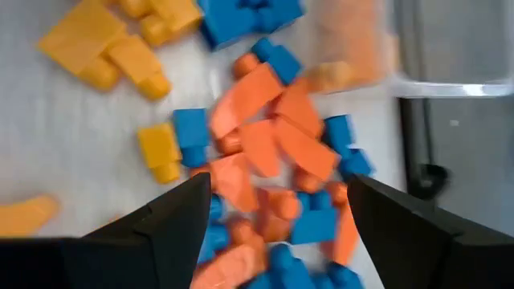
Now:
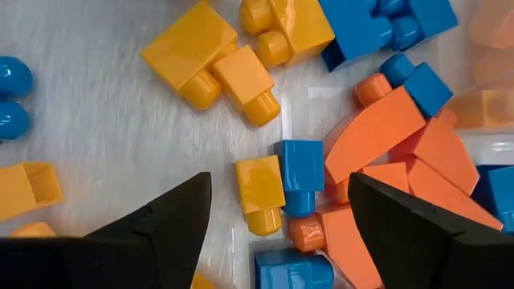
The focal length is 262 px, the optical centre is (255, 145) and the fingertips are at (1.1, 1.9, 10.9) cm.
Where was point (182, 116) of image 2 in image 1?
[87, 97]
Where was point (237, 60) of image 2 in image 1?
[128, 48]
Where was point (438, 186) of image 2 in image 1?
[295, 135]
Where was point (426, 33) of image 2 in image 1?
[282, 20]
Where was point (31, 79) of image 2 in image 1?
out of view
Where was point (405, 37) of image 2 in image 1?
[267, 23]
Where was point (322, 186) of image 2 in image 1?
[210, 142]
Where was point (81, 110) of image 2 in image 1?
out of view
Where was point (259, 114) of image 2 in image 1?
[152, 90]
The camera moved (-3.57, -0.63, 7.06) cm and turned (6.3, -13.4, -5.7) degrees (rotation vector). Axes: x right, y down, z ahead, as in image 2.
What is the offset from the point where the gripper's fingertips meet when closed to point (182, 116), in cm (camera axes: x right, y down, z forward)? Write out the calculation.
Same point in image 1: (87, 97)
Lens distortion: small, but there's too little parallax to triangulate reliably
Depth: about 21.5 cm
Right of the camera = (x - centre x) * depth / focal length = (182 - 255) * 21.5 / 262 = -6.0 cm
Down from the camera = (y - centre y) * depth / focal length = (116 - 145) * 21.5 / 262 = -2.4 cm
Offset = (right, down, depth) - fingertips = (-6.0, -2.4, 21.5) - (1.1, 1.9, 10.9) = (-7.1, -4.3, 10.6) cm
Is that point where the fingertips would close? no
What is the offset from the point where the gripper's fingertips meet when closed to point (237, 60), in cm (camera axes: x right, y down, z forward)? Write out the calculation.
Same point in image 1: (128, 48)
Lens distortion: small
Without the rotation = (128, 48) rotated by (-6.3, 13.4, 5.7) degrees = (207, 78)
Disparity in x = 207 - 237 = -30 px
Pixels from centre = 207 - 255 = -48 px
Depth = (focal length * move right - pixels from centre * move ahead) / disparity = (262 * (-3.57) - (-48) * 7.06) / (-30) = (-935.34 - (-338.88)) / (-30) = -596.46 / (-30) = 19.9 cm
Right of the camera = (x - centre x) * depth / focal length = (237 - 255) * 19.9 / 262 = -1.4 cm
Down from the camera = (y - centre y) * depth / focal length = (60 - 145) * 19.9 / 262 = -6.5 cm
Offset = (right, down, depth) - fingertips = (-1.4, -6.5, 19.9) - (1.1, 1.9, 10.9) = (-2.5, -8.4, 9.0) cm
Is that point where the fingertips would close? no
